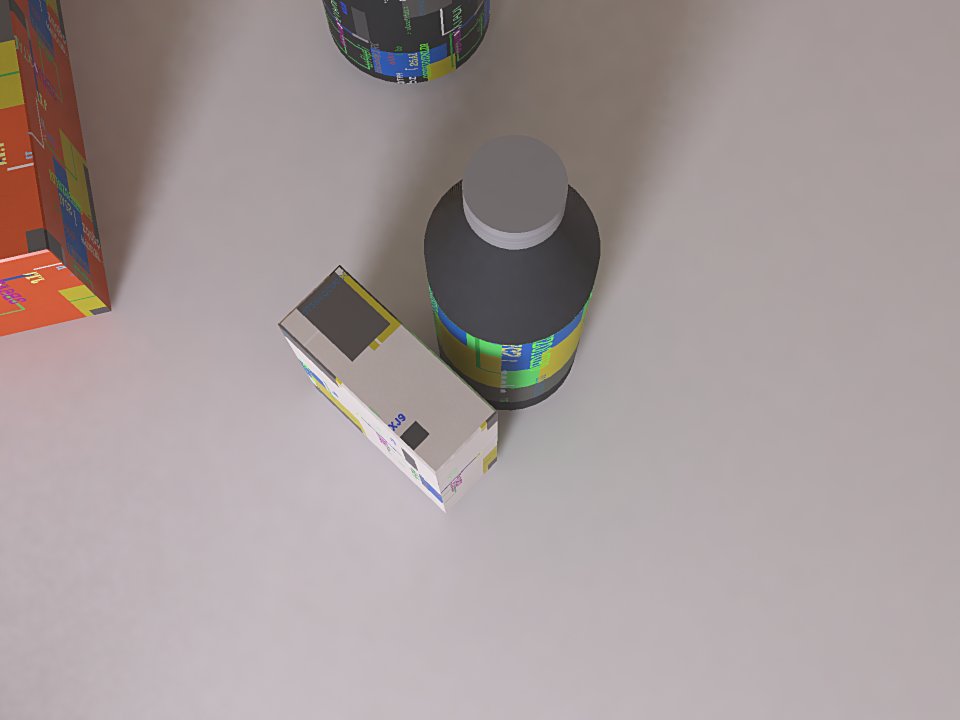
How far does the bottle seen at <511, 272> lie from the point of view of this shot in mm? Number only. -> 354
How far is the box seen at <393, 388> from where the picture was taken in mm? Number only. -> 392
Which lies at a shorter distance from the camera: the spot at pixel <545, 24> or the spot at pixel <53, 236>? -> spot at pixel <53, 236>
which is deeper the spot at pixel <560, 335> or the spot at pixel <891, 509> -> spot at pixel <891, 509>
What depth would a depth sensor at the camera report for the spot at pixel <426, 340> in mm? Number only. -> 493
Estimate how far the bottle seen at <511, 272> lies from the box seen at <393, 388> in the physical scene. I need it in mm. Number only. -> 64
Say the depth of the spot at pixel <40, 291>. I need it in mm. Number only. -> 459
